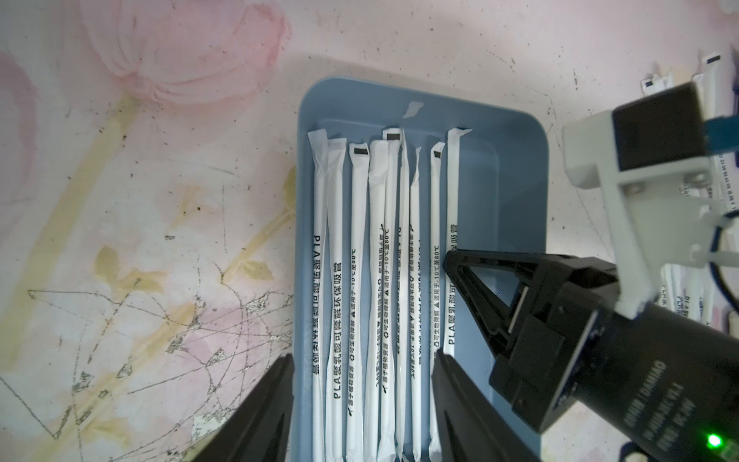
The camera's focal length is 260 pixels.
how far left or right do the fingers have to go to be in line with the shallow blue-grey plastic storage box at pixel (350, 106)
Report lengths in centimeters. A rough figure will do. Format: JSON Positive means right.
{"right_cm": -1}
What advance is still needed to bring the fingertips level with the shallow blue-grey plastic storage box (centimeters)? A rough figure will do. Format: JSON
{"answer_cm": 13}
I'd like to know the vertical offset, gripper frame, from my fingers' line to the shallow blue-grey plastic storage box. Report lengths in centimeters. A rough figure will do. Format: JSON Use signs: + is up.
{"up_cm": 8}
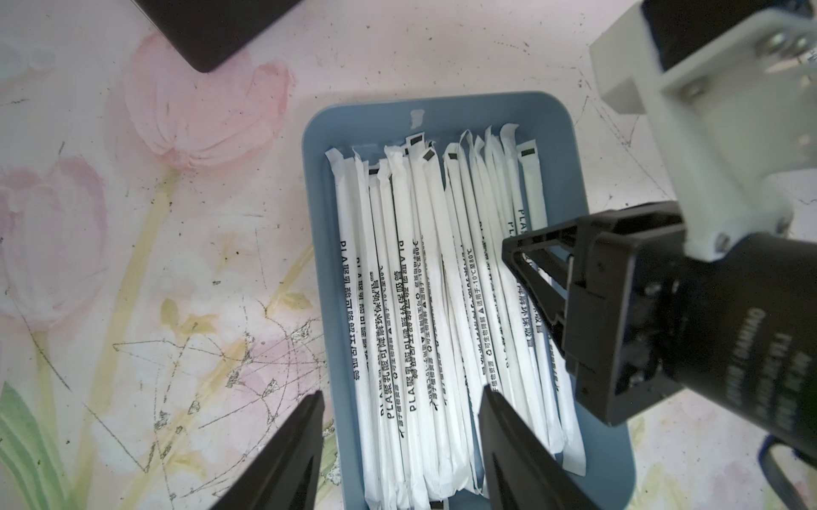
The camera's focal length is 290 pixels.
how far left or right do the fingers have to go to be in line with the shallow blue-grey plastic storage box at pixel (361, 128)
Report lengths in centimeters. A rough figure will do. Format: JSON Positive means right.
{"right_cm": -3}
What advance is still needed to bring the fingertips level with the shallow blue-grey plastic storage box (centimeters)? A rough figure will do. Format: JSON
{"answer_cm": 15}
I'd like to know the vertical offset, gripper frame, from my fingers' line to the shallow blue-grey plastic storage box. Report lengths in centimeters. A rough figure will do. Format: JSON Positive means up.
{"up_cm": 7}
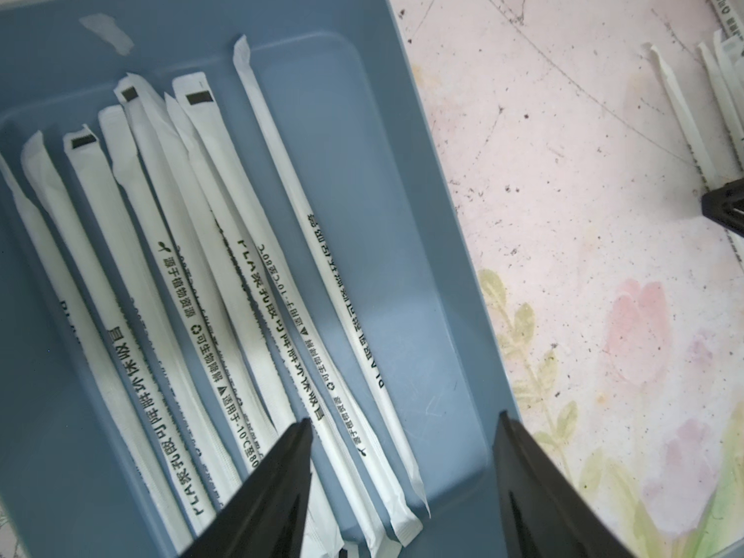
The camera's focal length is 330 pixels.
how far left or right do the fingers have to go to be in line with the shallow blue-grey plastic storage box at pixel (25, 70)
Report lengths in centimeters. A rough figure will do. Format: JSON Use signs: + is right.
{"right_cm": -15}
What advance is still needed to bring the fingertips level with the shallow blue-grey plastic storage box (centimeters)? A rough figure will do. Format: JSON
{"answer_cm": 8}
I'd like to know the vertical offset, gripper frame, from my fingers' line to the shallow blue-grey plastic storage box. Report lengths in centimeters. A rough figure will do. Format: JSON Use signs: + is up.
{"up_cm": 9}
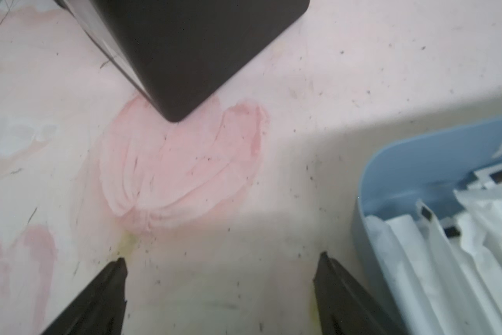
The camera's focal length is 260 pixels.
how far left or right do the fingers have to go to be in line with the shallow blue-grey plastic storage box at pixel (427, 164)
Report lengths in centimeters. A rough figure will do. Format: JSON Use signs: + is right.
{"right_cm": 9}
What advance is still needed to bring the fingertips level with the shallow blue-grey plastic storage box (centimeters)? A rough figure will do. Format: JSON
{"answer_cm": 3}
